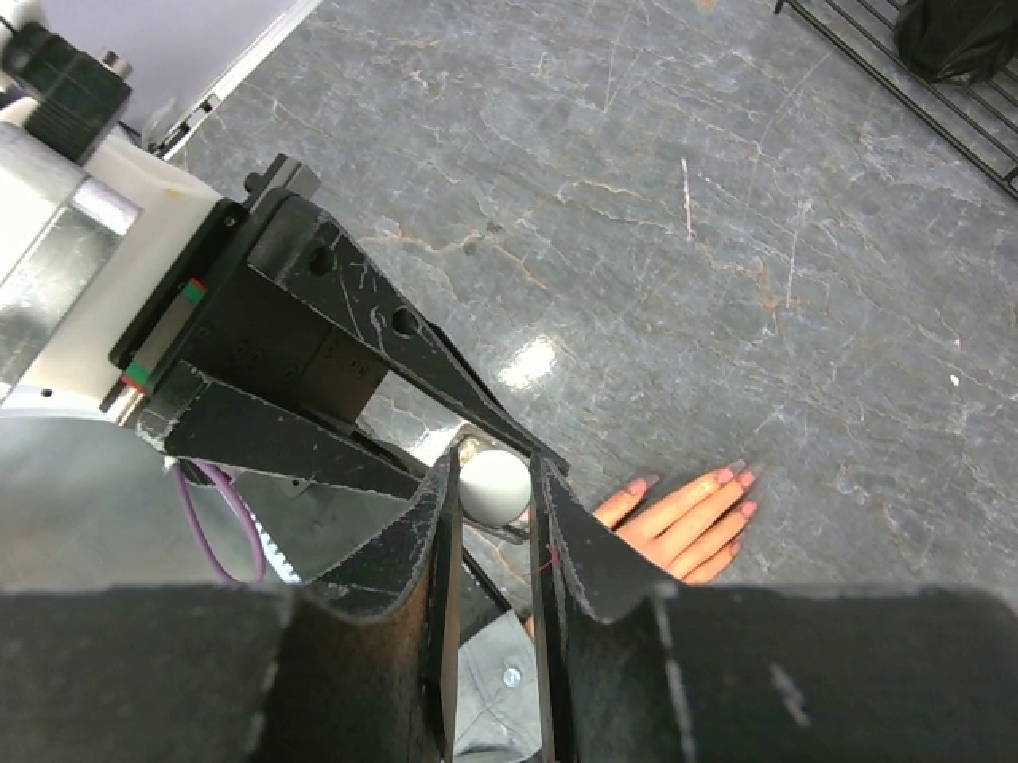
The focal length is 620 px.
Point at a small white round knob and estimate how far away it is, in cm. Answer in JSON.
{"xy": [493, 477], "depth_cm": 12.6}
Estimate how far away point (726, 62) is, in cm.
49.4
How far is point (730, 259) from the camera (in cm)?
47.5
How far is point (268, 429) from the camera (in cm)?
16.2
